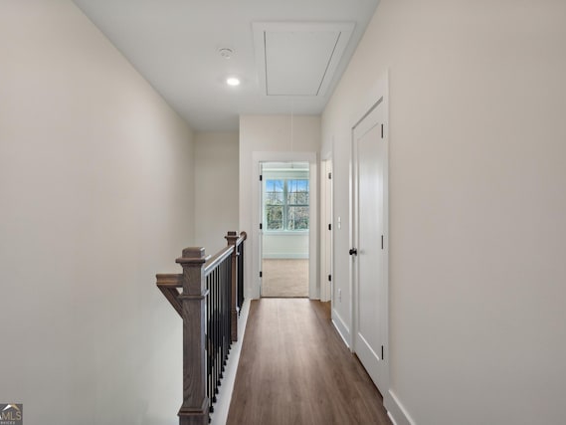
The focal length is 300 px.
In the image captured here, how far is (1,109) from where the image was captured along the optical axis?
5.01ft

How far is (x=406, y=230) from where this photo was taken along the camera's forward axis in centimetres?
167

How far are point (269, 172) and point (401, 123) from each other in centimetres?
670

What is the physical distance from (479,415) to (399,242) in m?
0.87

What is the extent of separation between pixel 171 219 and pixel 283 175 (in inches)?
178

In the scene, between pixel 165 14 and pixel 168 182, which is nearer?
pixel 165 14

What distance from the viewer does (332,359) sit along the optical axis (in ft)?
8.47

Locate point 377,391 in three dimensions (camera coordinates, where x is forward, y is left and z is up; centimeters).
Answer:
(210, -65, -124)

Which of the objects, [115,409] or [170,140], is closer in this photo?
[115,409]

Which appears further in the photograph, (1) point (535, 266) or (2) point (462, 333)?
(2) point (462, 333)

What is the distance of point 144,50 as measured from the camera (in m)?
2.64

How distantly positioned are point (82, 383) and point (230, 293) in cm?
127

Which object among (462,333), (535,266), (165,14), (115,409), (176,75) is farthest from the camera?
(176,75)

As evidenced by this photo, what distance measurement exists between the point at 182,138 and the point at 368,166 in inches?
135

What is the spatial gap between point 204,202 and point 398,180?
14.0 ft

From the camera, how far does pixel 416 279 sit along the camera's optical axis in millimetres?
1556

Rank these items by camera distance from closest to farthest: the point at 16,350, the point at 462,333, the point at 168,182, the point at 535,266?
the point at 535,266
the point at 462,333
the point at 16,350
the point at 168,182

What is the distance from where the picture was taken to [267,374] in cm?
231

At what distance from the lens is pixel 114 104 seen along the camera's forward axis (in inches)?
104

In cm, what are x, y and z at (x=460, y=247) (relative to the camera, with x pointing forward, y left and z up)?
(119, -69, -14)

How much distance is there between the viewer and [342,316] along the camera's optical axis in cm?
315

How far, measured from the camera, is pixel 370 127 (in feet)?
7.42

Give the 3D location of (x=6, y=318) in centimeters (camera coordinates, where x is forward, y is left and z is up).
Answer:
(154, 144, -55)
